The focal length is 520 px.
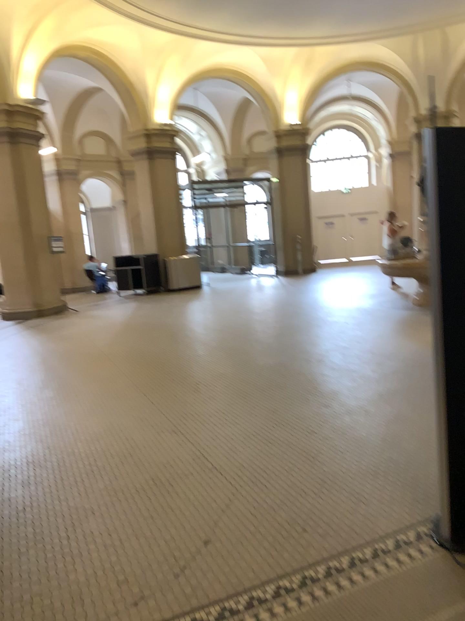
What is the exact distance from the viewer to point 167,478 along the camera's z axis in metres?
3.22

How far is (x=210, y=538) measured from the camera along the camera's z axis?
8.30ft

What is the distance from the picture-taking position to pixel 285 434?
12.4ft

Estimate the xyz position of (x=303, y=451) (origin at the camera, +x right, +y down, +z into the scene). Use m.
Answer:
(0.46, 0.95, 3.46)

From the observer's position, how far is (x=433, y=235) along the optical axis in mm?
2117

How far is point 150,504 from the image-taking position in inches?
114

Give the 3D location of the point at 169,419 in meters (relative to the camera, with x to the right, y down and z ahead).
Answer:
(-0.53, 0.91, 4.26)

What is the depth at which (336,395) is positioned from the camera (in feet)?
14.8

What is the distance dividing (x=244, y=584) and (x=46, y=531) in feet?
3.83

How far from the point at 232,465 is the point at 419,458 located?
1169 mm

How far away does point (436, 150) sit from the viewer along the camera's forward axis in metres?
2.09

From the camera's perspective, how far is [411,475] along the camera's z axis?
300cm

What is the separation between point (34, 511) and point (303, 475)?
5.15ft

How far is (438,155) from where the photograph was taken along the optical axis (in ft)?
6.86

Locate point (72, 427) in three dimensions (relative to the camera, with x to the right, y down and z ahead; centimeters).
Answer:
(-133, 98, 427)

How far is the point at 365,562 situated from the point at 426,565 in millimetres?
252

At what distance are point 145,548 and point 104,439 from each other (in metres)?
1.57
